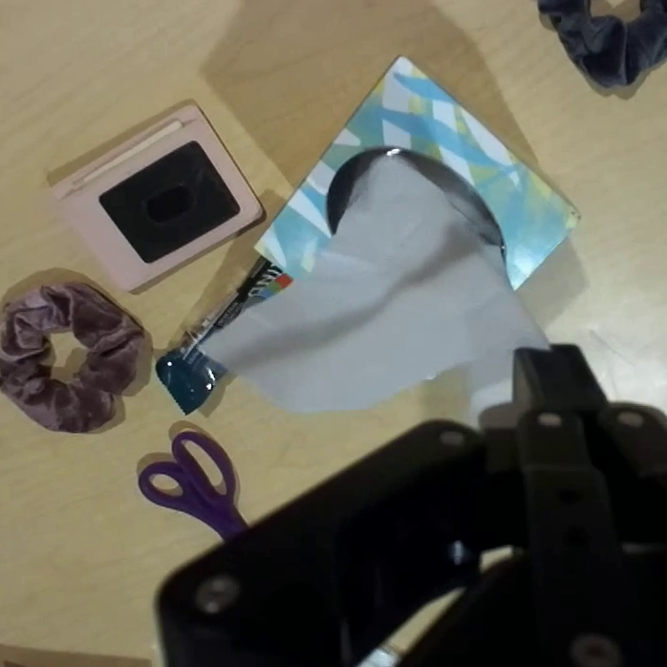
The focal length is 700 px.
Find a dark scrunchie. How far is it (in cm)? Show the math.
Location: (68, 405)
Edges: (0, 320), (125, 388)
Size in the image = √((125 − 0)² + (388 − 320)²) = 142 px
Physical size ≈ 9.2 cm
Depth = focal length × physical size ÷ size in the image = 700 × 9.2 ÷ 142 = 45.4 cm
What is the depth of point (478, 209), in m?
0.33
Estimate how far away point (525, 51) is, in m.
0.42
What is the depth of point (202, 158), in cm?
43.5
